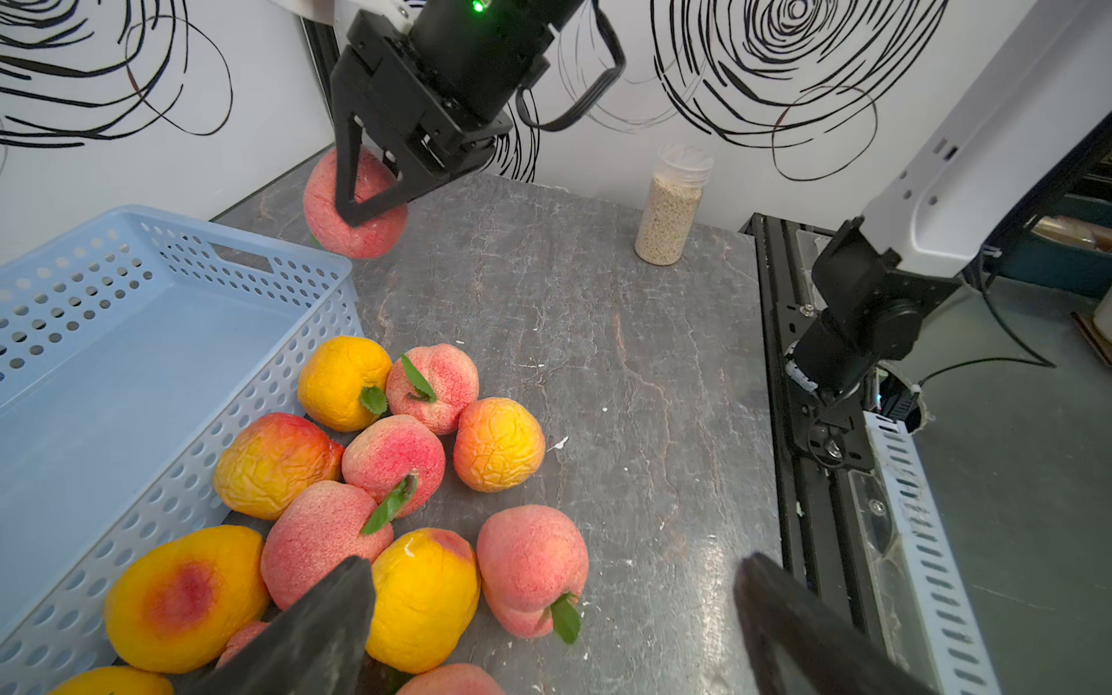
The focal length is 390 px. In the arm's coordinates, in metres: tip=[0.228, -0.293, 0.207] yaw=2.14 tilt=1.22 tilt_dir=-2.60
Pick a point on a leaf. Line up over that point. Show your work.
Leaf: at (565, 616)
Going straight down, the gripper lands at: (529, 672)
Error right in the picture ≈ 0.016 m
Error up in the picture ≈ 0.016 m
Picture right, in the arm's axes = (cos(yaw), sin(yaw)) = (cos(2.14), sin(2.14)) = (-0.539, 0.842)
Picture up, in the arm's axes = (-sin(yaw), cos(yaw)) = (-0.842, -0.539)
Move = error right × picture right + error up × picture up = 0.016 × (-0.539, 0.842) + 0.016 × (-0.842, -0.539) = (-0.022, 0.005) m
Goal = tip + move = (0.228, -0.293) + (-0.022, 0.005) = (0.206, -0.288) m
Length of the move = √((-0.022)² + 0.005²) = 0.023 m
Lined up to begin with (within 0.02 m)? 0.023 ≥ 0.02, so no
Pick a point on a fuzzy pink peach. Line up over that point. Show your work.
Fuzzy pink peach: at (314, 537)
Going straight down, the gripper lands at: (529, 672)
Error right in the picture ≈ -0.124 m
Error up in the picture ≈ 0.049 m
Picture right, in the arm's axes = (cos(yaw), sin(yaw)) = (cos(2.14), sin(2.14)) = (-0.539, 0.842)
Picture up, in the arm's axes = (-sin(yaw), cos(yaw)) = (-0.842, -0.539)
Move = error right × picture right + error up × picture up = -0.124 × (-0.539, 0.842) + 0.049 × (-0.842, -0.539) = (0.026, -0.131) m
Goal = tip + move = (0.228, -0.293) + (0.026, -0.131) = (0.254, -0.424) m
Length of the move = √(0.026² + (-0.131)²) = 0.134 m
Lined up to begin with (within 0.02 m)? 0.134 ≥ 0.02, so no
